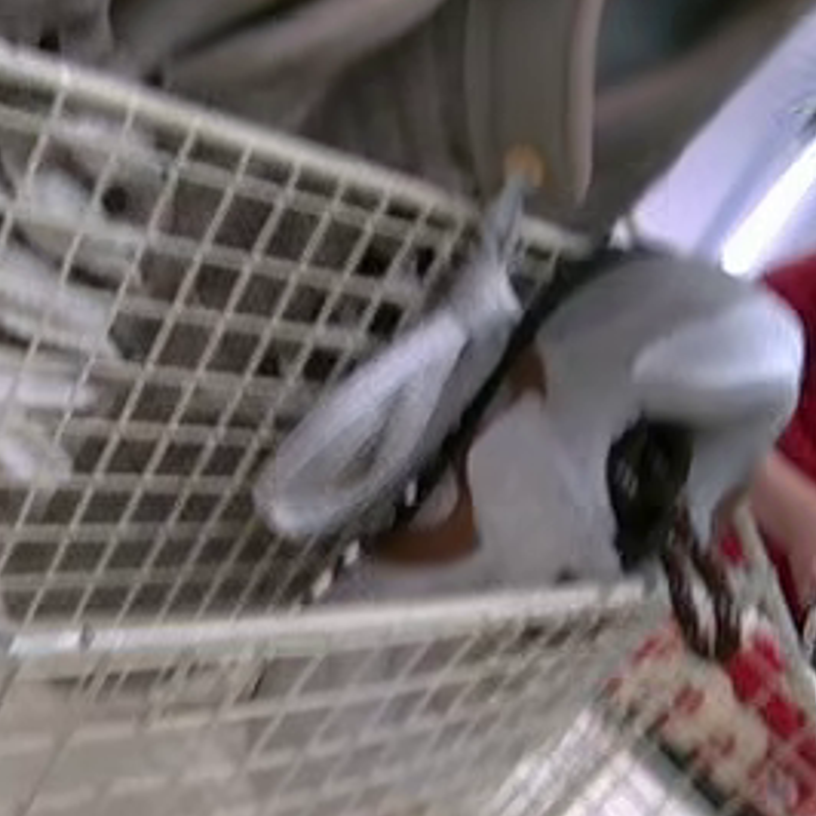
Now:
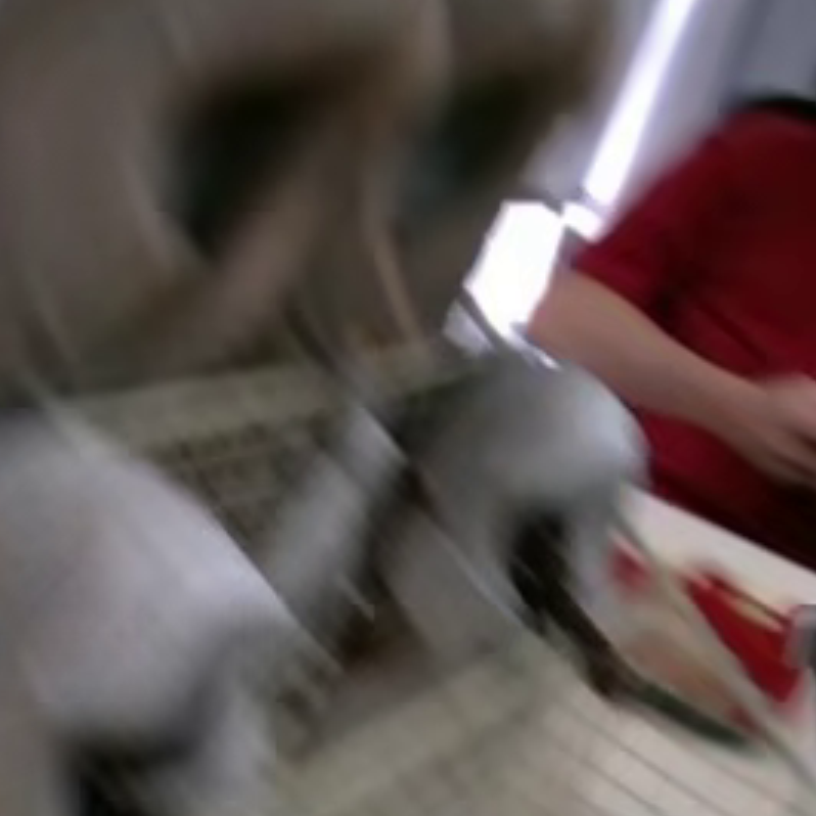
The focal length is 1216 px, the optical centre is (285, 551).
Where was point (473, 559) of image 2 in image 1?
[574, 453]
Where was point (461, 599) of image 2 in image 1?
[548, 495]
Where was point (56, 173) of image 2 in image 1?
out of view
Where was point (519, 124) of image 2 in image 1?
out of view
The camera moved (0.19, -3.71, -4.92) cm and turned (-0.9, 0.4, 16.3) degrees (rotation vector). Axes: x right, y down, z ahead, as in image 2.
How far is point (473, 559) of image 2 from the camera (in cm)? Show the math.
In image 1: (574, 453)
Lens distortion: small
Without the rotation = (574, 453) rotated by (0.9, -0.4, -16.3) degrees = (524, 358)
Parallax in y = 358 - 559 = -201 px
Pixels from centre = 358 - 551 = -193 px
Depth = (focal length * move down - pixels from centre * move ahead) / parallax = (1216 * (-3.71) - (-193) * (-4.92)) / (-201) = (-4511.36 - 949.56) / (-201) = -5460.92 / (-201) = 27.2 cm
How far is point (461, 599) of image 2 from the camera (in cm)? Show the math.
In image 1: (548, 495)
Lens distortion: small
Without the rotation = (548, 495) rotated by (0.9, -0.4, -16.3) degrees = (511, 406)
Parallax in y = 406 - 599 = -193 px
Pixels from centre = 406 - 551 = -145 px
Depth = (focal length * move down - pixels from centre * move ahead) / parallax = (1216 * (-3.71) - (-145) * (-4.92)) / (-193) = (-4511.36 - 713.4) / (-193) = -5224.76 / (-193) = 27.1 cm
